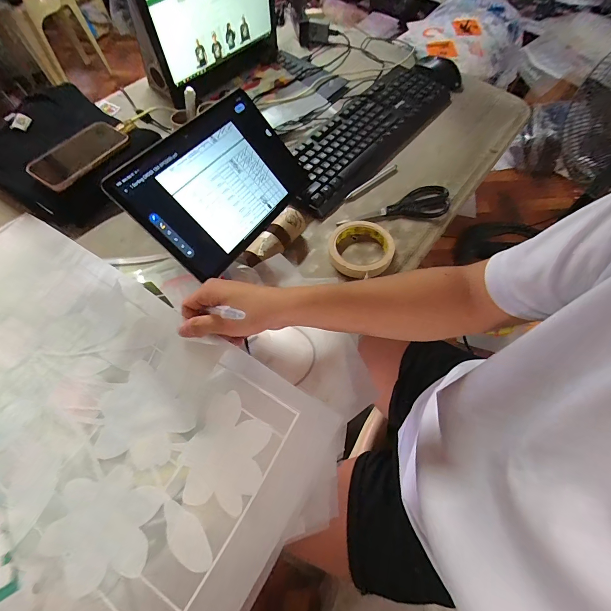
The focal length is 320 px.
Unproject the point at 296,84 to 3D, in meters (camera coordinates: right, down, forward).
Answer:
(-0.020, -0.481, 0.689)

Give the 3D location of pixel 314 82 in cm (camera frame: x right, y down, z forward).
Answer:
(1.9, -49.4, 70.0)

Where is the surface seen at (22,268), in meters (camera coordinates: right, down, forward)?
(-0.404, -0.053, 0.452)

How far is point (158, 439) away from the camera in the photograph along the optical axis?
1.131 ft

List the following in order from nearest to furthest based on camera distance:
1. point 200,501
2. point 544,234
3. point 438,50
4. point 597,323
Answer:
point 597,323 < point 544,234 < point 200,501 < point 438,50

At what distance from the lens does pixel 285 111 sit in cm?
65.7

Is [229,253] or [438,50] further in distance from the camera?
[438,50]

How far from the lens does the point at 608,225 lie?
9.15 inches

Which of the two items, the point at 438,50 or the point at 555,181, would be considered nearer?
the point at 438,50

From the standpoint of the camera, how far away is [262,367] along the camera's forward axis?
1.082 ft

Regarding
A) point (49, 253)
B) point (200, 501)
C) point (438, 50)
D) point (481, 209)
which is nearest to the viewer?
point (200, 501)

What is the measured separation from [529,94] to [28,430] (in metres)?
2.421

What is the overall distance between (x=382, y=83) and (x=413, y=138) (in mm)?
145

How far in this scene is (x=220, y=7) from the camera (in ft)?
2.007

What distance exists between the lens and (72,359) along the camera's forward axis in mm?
389

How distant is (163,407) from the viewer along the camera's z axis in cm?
35.5

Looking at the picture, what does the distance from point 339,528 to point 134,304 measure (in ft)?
1.562

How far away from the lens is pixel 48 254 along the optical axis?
455 mm

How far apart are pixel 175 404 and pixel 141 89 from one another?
0.737m

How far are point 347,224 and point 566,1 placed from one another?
7.538 ft

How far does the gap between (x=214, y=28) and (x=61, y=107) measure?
13.05 inches

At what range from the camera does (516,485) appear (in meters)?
0.254

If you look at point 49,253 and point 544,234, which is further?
point 49,253
